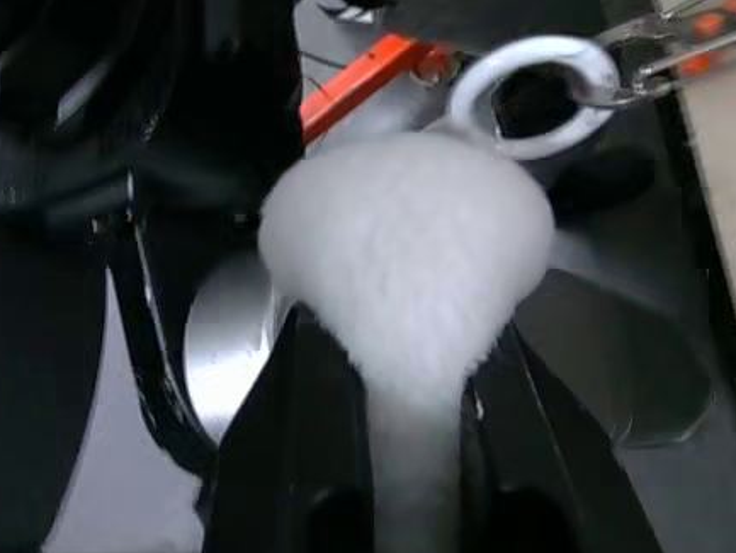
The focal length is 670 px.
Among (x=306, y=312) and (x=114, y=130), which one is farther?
(x=114, y=130)

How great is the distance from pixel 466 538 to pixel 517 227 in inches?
1.34

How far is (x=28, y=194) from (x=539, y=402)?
115 millimetres

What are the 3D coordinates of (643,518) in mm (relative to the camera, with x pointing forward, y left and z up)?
(64, -25, -22)

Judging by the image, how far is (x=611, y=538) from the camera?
0.06 metres

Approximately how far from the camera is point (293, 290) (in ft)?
0.26

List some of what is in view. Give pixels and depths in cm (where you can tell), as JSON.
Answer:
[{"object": "white ring", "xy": [532, 97]}, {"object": "white fluffy tuft", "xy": [407, 259], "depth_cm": 7.2}]

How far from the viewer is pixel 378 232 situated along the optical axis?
2.89 inches

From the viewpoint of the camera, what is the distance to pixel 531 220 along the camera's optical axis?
82 millimetres

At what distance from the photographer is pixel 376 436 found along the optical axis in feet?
0.23

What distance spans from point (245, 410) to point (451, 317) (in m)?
0.02

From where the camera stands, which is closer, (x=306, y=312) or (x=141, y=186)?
(x=306, y=312)

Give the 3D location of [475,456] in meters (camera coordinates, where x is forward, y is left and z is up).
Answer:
(0.065, -0.010, -0.017)

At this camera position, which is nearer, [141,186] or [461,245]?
[461,245]

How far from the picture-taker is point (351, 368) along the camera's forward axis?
0.07 meters

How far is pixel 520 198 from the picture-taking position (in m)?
0.08

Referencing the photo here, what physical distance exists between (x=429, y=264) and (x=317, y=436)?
0.02 meters

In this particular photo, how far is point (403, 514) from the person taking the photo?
0.07m
